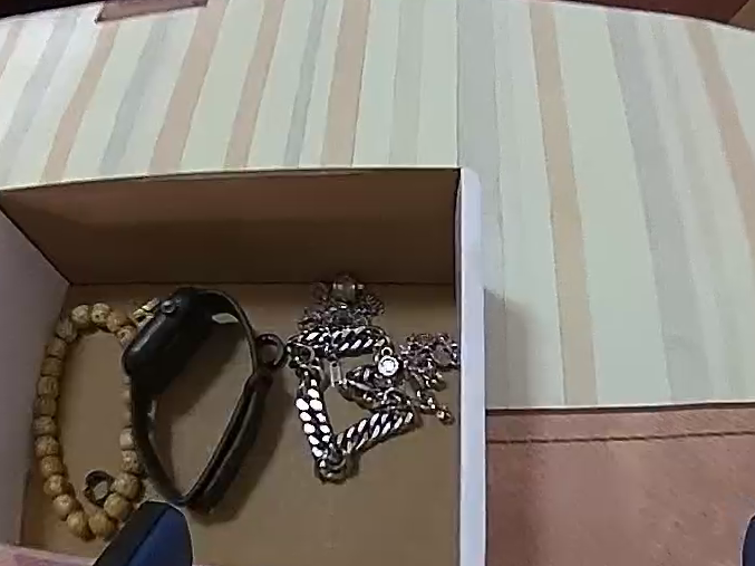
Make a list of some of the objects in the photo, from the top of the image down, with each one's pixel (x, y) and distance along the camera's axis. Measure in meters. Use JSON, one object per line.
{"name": "black fitness band", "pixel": [181, 322], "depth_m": 0.222}
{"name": "silver chain bracelet", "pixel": [337, 343], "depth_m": 0.246}
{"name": "wooden bead bracelet", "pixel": [98, 507], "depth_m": 0.218}

